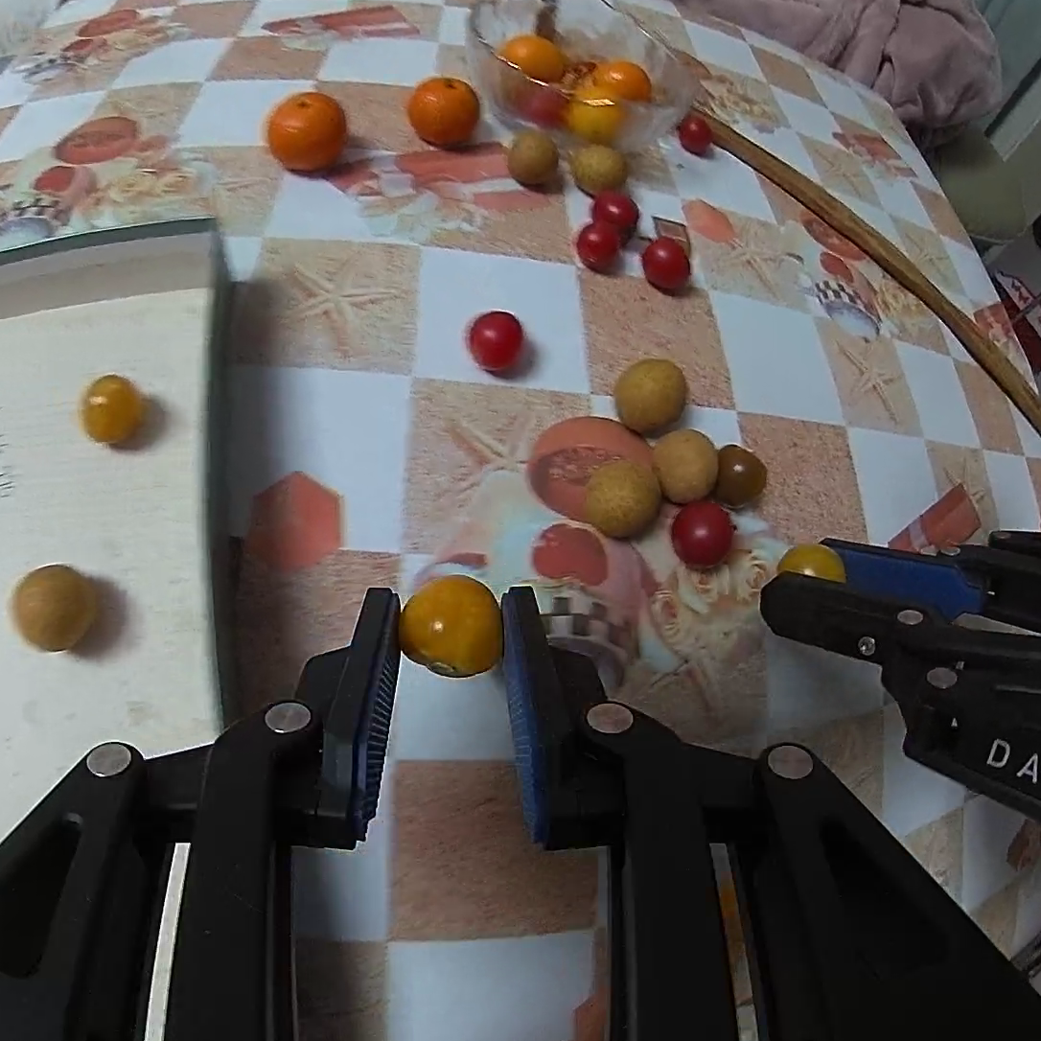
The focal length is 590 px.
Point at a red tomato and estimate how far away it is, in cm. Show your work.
Pixel: (495, 340)
Edge pixels: (487, 370), (502, 311)
Apparent size = √((502 − 487)² + (370 − 311)²) = 61 px
Physical size ≈ 2.1 cm
Distance from the camera = focal length × physical size ÷ apparent size = 590 × 2.1 ÷ 61 = 20.3 cm
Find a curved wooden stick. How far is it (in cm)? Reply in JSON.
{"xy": [729, 137], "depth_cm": 29.7}
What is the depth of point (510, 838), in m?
0.151
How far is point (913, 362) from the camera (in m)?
0.258
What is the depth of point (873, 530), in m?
0.210
